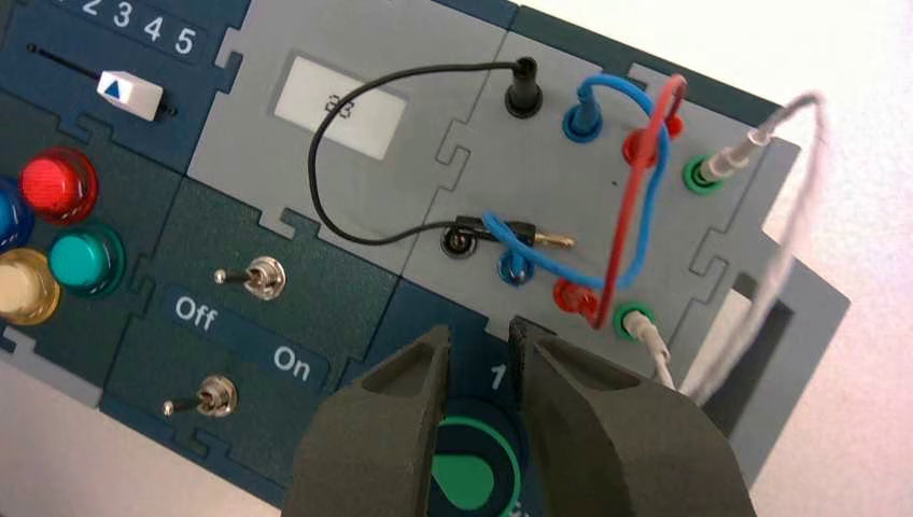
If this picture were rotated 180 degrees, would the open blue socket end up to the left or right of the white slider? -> left
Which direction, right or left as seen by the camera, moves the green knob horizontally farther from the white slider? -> right
